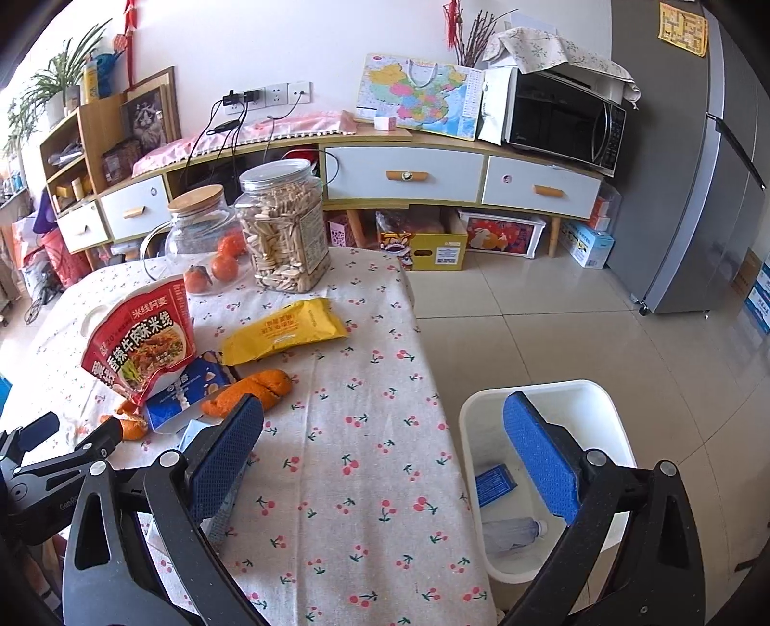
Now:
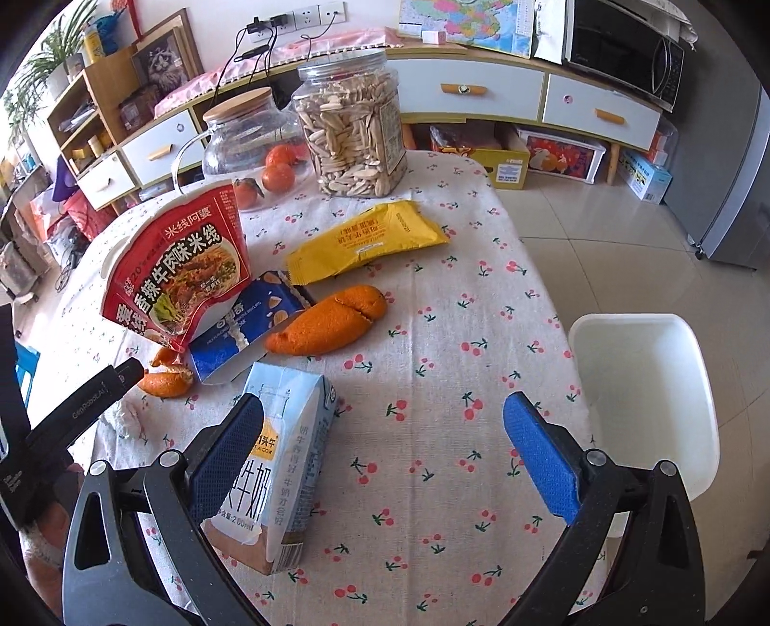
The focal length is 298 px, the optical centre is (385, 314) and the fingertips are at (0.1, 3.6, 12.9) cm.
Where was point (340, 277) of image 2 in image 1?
[262, 360]
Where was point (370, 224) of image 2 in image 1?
[288, 318]
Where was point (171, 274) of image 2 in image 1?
[135, 345]
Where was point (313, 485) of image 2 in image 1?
[228, 514]
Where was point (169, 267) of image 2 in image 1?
[134, 340]
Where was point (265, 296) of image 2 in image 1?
[204, 371]
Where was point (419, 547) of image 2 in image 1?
[305, 567]
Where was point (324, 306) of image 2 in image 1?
[243, 383]
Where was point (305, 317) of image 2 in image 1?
[230, 390]
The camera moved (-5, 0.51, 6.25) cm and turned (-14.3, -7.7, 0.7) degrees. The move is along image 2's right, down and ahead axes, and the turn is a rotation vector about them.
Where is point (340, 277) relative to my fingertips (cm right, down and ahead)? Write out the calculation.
In image 1: (262, 360)
Lens distortion: too large to triangulate
Estimated depth ≈ 23.6 cm
Right of the camera = (x - centre x) × depth / focal length = (340 - 385) × 23.6 / 298 = -3.6 cm
Down from the camera = (y - centre y) × depth / focal length = (277 - 314) × 23.6 / 298 = -2.9 cm
Offset = (right, down, depth) - fingertips = (-3.6, -2.9, 23.6) - (0.1, 3.6, 12.9) = (-3.7, -6.5, 10.7) cm
Would the fingertips close on that exact spot? no
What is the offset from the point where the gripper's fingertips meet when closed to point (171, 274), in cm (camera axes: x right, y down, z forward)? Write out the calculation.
In image 1: (135, 345)
Lens distortion: too large to triangulate
Estimated depth ≈ 16.5 cm
Right of the camera ≈ -14.8 cm
Down from the camera ≈ -2.8 cm
Offset = (right, down, depth) - fingertips = (-14.8, -2.8, 16.5) - (0.1, 3.6, 12.9) = (-14.9, -6.4, 3.6) cm
Would the fingertips close on that exact spot? no
